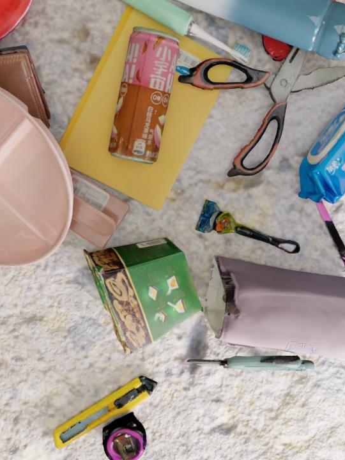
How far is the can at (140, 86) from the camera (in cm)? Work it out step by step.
Edge pixels: (157, 31), (130, 160)
Actual size parallel to the image plane ≈ 15.3 cm
Size in pixels = sqrt((157 - 130)^2 + (160 - 31)^2) = 132 px
Focal length ≈ 590 px
Distance = focal length * actual size / size in pixels = 590 * 15.3 / 132 = 68.4 cm
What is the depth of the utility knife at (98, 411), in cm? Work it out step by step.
Edge pixels: (54, 443), (154, 380)
Actual size parallel to the image plane ≈ 15.4 cm
Size in pixels = sqrt((154 - 54)^2 + (443 - 380)^2) = 118 px
Distance = focal length * actual size / size in pixels = 590 * 15.4 / 118 = 77.0 cm
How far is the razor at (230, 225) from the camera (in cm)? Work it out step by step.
Edge pixels: (200, 214), (300, 247)
Actual size parallel to the image plane ≈ 13.7 cm
Size in pixels = sqrt((300 - 200)^2 + (247 - 214)^2) = 105 px
Distance = focal length * actual size / size in pixels = 590 * 13.7 / 105 = 77.0 cm
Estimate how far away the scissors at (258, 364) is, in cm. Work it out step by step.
Edge pixels: (189, 362), (314, 363)
Actual size parallel to the image plane ≈ 15.6 cm
Size in pixels = sqrt((314 - 189)^2 + (363 - 362)^2) = 125 px
Distance = focal length * actual size / size in pixels = 590 * 15.6 / 125 = 73.6 cm
